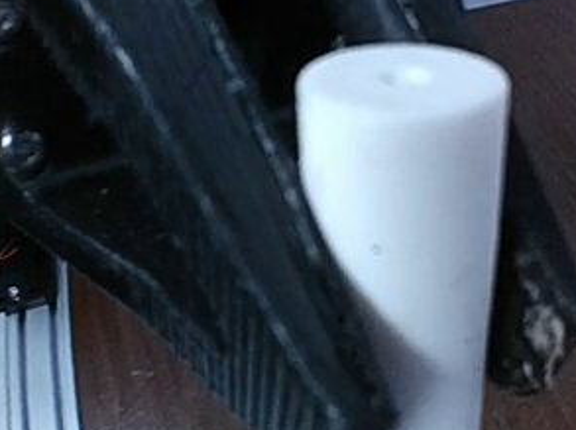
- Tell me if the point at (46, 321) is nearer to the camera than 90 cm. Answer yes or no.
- Yes.
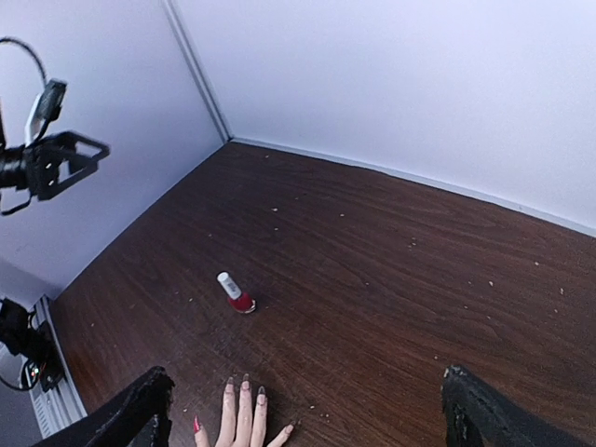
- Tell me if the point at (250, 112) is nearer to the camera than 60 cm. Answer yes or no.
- No.
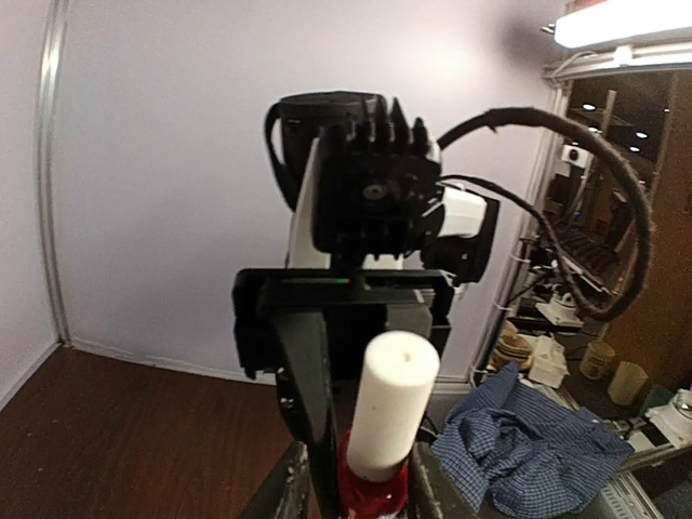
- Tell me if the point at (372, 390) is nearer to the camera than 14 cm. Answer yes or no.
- Yes.
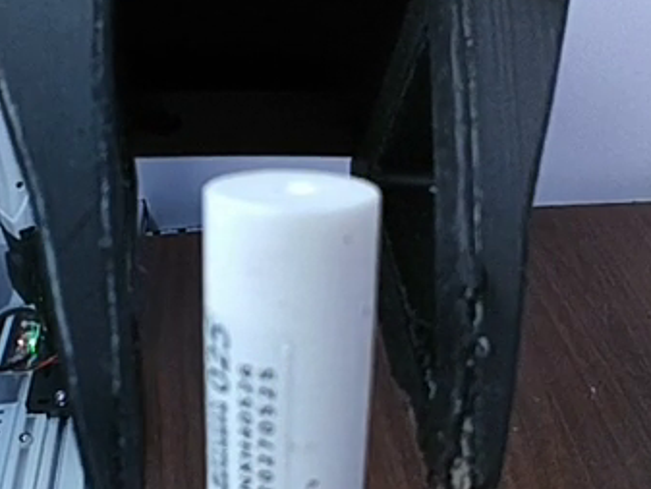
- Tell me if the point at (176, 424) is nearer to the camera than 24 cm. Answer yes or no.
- No.
